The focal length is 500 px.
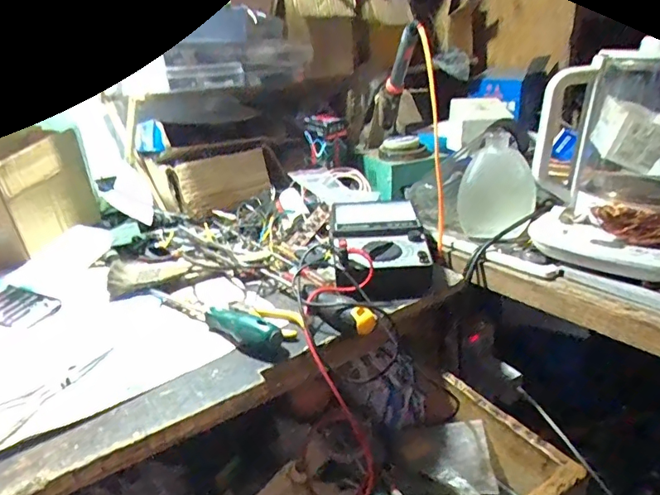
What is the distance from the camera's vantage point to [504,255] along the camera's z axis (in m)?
0.581

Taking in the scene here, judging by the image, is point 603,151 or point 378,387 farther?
point 603,151

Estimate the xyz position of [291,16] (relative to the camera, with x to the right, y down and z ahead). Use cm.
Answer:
(-6.1, -36.1, 78.1)

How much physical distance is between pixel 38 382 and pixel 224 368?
0.164m

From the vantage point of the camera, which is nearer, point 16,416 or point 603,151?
point 16,416

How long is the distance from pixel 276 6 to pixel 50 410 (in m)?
0.646

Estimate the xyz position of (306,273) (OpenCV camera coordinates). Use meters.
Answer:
(-0.027, 0.030, 0.575)

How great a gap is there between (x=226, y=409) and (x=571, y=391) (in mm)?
494

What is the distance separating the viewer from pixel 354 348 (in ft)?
1.995

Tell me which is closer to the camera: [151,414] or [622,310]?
[151,414]

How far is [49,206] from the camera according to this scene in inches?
26.16

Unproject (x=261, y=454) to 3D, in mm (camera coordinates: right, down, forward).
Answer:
(-72, 218, 523)

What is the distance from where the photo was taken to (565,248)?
536mm

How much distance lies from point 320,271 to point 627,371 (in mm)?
383

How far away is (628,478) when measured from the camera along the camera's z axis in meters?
0.675

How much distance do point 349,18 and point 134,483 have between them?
73.2 cm

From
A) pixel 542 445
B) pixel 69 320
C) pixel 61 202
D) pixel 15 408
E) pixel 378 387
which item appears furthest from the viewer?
pixel 61 202

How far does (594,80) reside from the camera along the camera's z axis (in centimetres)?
54.8

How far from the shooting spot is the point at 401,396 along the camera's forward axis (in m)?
0.574

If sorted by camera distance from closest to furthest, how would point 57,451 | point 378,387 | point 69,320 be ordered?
point 57,451
point 69,320
point 378,387

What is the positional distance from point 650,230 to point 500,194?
0.613 ft

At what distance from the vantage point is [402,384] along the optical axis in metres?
0.576

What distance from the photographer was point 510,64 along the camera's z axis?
3.384 ft
